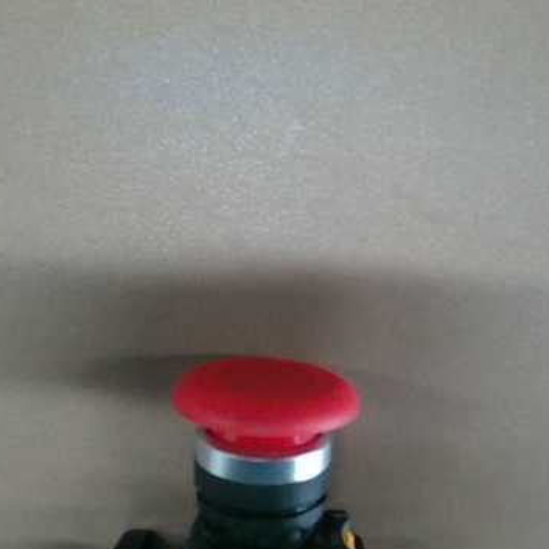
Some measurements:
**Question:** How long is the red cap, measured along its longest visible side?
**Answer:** Approximately 3.7 cm.

